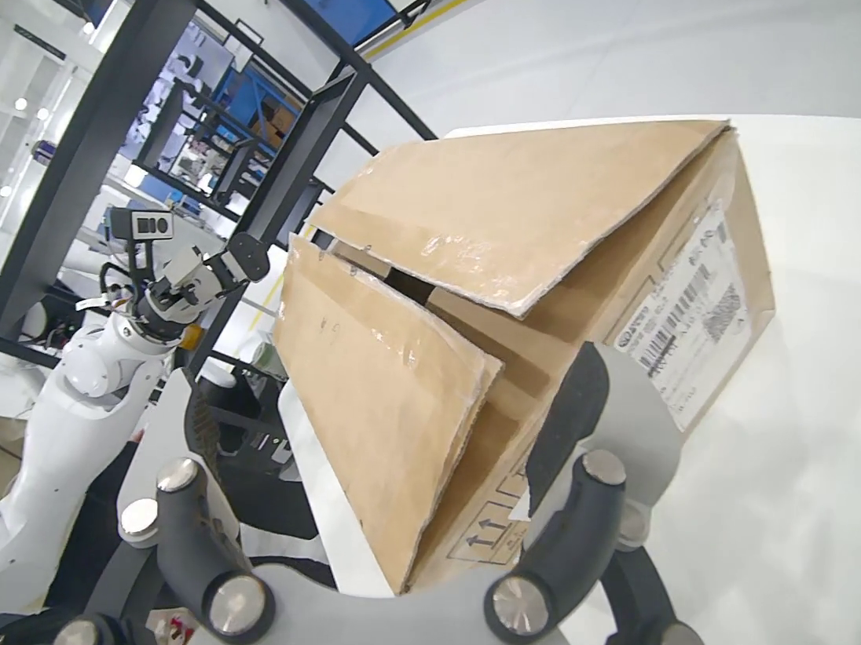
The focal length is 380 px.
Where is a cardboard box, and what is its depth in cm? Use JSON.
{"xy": [459, 424], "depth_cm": 15.5}
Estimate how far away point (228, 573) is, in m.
0.063
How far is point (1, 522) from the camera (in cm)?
43.1
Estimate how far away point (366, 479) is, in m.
0.201
